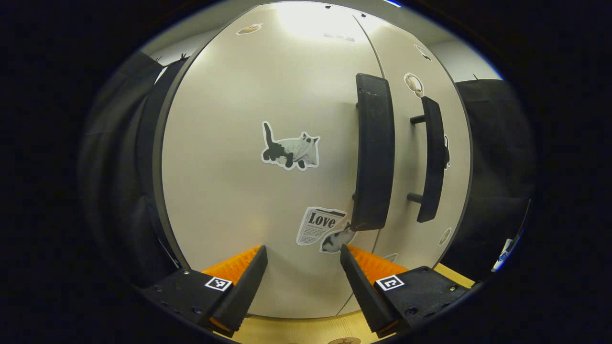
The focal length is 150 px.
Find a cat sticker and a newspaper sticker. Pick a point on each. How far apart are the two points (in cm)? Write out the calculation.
Cat sticker: pixel (290, 151), depth ≈ 13.3 cm
Newspaper sticker: pixel (316, 224), depth ≈ 14.3 cm
Gap across the image ≈ 8.3 cm
Depth gap = 14.3 - 13.3 = 1.0 cm
Straight-line distance = √(gap across the image² + depth gap²) = √(8.3² + 1.0²) = 8.4 cm
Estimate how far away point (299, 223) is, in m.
0.14
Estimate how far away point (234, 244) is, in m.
0.14
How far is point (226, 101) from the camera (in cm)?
12.1
